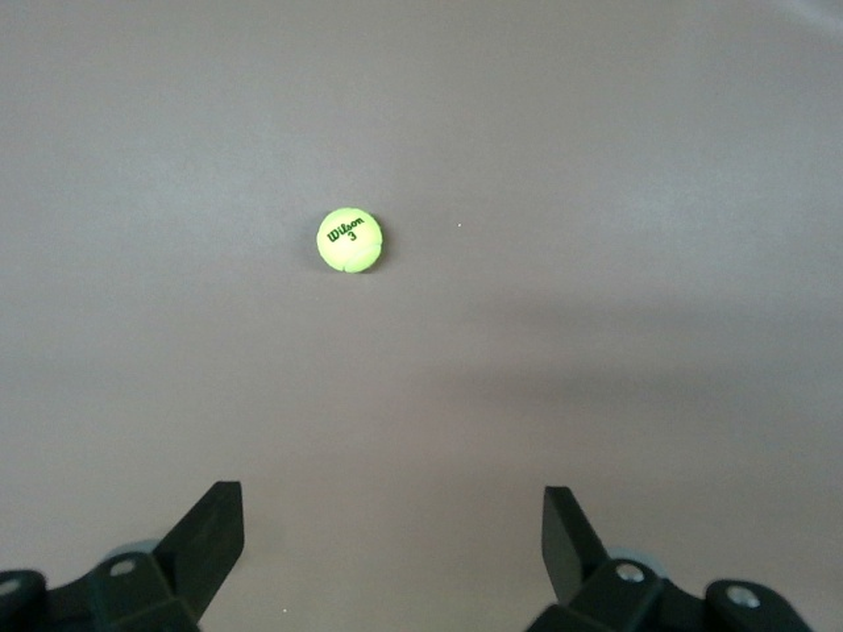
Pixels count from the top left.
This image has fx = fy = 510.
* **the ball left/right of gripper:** Left
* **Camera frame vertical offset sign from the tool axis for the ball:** Up
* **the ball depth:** 20.8 inches
